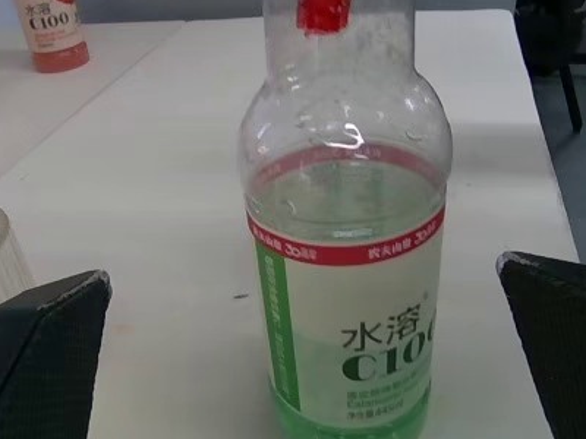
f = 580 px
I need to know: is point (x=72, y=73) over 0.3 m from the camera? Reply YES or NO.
YES
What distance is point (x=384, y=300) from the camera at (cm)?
17.7 cm
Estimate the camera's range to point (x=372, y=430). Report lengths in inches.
8.1 in
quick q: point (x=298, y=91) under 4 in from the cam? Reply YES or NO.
NO
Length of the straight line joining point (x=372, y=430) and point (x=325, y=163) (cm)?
10.2 cm
